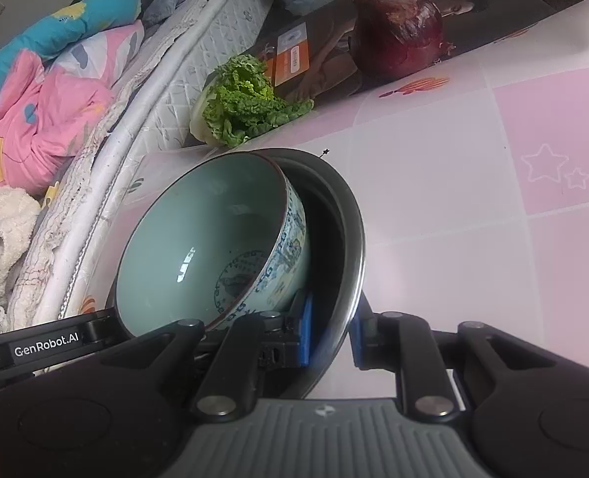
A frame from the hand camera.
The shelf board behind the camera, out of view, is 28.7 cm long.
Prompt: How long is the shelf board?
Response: The shelf board is 28.7 cm long.

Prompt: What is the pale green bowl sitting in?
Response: The dark metal dish

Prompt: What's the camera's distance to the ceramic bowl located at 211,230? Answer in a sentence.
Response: In camera coordinates, the ceramic bowl located at 211,230 has a depth of 8.0 in.

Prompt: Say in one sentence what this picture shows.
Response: A wrist-camera view of a black gripper at a pale green bowl tilted inside a dark metal dish, on a light pink and white surface.

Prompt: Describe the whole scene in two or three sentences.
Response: A black gripper reaches in from the bottom of the frame towards a pale green bowl tilted in a dark metal dish. The surface below is white and pink with star outlines, and a leafy green item and a dark red rounded object sit at its far side. Colourful pink and blue fabric is bunched up at the upper left.

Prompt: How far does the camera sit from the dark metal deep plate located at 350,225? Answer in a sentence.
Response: The camera sees the dark metal deep plate located at 350,225 at a depth of 5.6 in.

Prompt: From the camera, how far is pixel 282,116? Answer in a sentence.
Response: The range from the camera to pixel 282,116 is 15.2 in.

